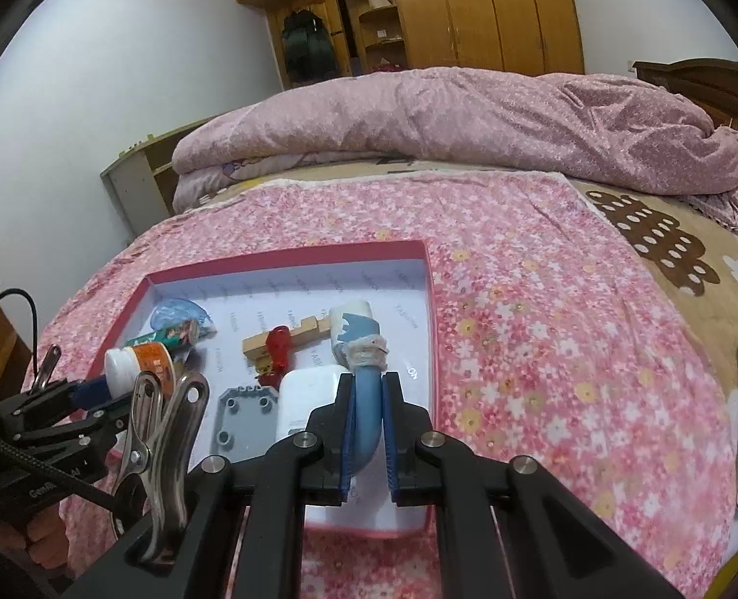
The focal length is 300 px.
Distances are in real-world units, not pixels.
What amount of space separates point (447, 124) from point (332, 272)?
1.505 feet

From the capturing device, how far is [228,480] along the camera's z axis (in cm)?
6.0

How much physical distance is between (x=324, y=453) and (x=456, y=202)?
1.081 feet

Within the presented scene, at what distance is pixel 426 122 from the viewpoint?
1.699ft

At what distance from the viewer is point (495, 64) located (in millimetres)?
1798

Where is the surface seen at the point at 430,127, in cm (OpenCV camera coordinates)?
(12.0, -34.2, 51.5)

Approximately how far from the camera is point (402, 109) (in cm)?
53.3

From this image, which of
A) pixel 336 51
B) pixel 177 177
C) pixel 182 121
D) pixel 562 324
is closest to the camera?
pixel 562 324

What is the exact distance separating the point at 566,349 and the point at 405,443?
0.413 ft

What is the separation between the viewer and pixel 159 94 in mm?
1211

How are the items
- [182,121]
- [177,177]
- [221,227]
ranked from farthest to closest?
[182,121]
[177,177]
[221,227]

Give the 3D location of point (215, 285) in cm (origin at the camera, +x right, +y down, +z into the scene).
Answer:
(-14.0, -1.3, 24.7)

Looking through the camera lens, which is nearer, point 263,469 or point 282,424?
point 263,469

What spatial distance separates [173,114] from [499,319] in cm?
222.2

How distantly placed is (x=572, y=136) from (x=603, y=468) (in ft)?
1.741

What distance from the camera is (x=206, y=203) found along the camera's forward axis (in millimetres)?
619

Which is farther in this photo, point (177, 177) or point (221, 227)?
point (177, 177)

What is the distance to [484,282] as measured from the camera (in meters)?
0.191

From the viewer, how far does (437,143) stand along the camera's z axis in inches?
20.25

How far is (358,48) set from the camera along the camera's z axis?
7.485 feet

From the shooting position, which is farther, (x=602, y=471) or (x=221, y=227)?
(x=221, y=227)

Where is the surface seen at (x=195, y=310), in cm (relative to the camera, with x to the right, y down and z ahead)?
(-14.5, 0.9, 22.1)

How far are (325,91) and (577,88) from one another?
574 millimetres
